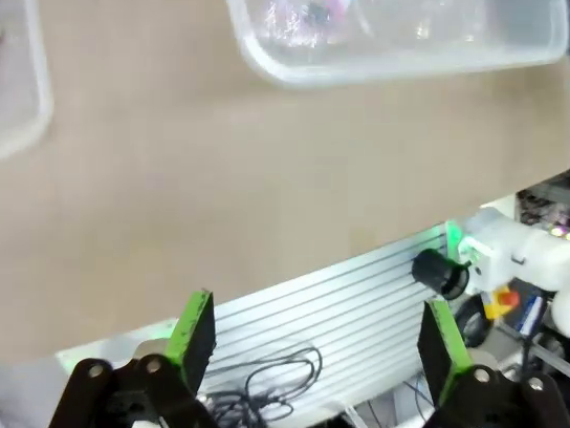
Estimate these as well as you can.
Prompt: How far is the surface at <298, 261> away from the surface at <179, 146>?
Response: About 22.3 cm apart.

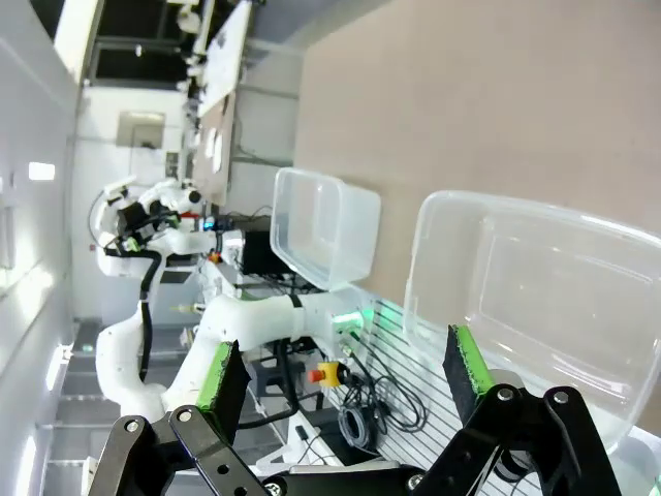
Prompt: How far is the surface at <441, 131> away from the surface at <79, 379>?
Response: About 533.0 cm apart.

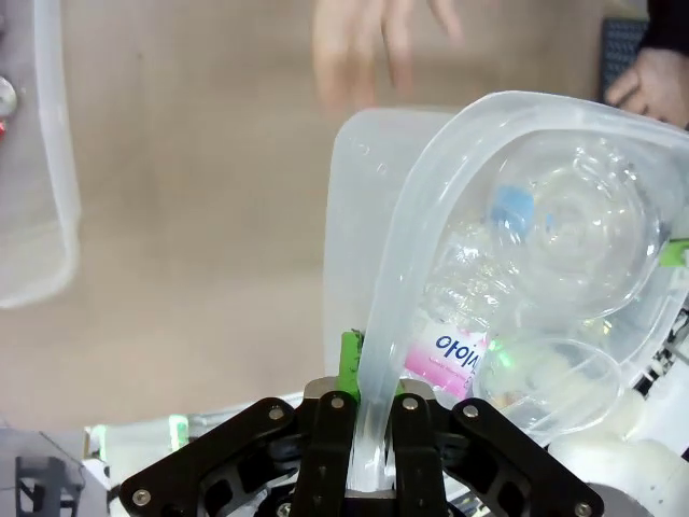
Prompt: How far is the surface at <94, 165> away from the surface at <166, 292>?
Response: About 15.5 cm apart.

